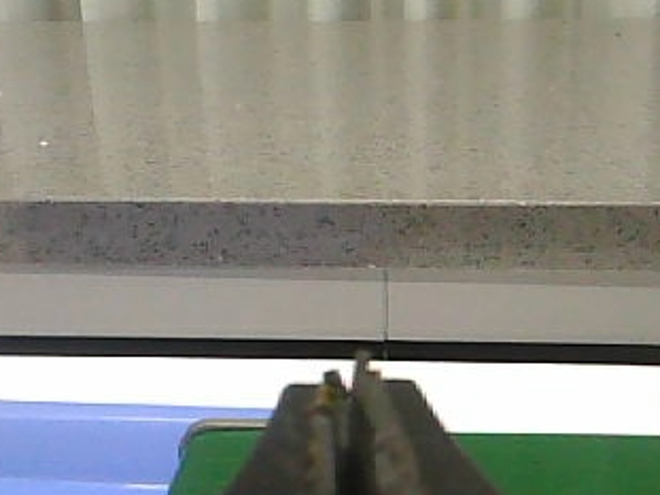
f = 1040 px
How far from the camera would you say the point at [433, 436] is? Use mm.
103 millimetres
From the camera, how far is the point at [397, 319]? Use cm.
57.8 centimetres
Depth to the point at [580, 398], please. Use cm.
52.6 centimetres
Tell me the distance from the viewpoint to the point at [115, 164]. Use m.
0.617 metres
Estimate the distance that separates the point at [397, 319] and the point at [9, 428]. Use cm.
21.4 centimetres
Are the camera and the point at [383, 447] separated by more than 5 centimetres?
yes
